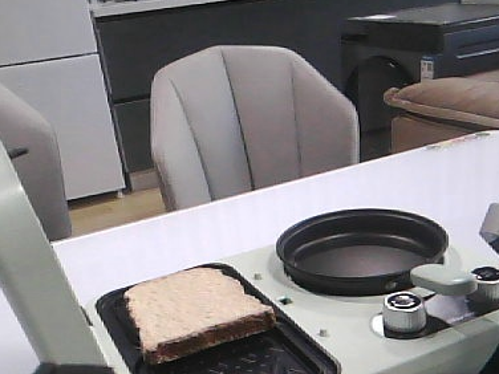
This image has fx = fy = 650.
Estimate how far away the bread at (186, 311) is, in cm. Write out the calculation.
Real span ≈ 9.6 cm
Edges: (137, 327), (246, 293)
Span in pixels = √((246 − 137)² + (327 − 293)²) = 114 px
Depth = focal length × real span / span in pixels = 650 × 9.6 / 114 = 54.7 cm
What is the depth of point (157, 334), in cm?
50.6
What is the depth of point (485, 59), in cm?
218.3
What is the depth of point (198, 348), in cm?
50.7
